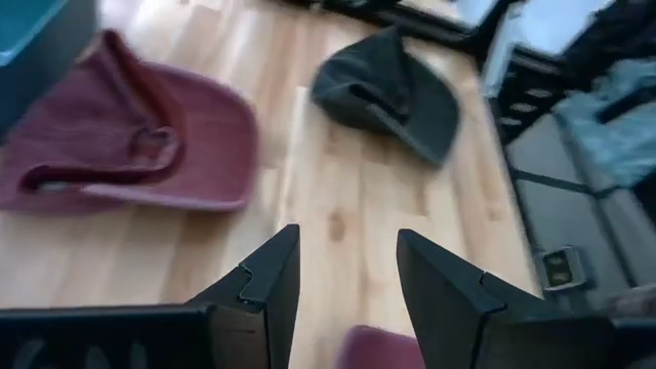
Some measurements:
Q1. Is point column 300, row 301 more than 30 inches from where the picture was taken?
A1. Nope

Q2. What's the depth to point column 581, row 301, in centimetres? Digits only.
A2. 35.1

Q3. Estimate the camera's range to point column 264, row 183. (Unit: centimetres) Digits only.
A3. 35.9

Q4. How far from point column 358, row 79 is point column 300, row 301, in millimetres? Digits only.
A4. 320

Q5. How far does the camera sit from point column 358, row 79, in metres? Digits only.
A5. 0.478

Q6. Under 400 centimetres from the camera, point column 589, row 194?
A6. Yep

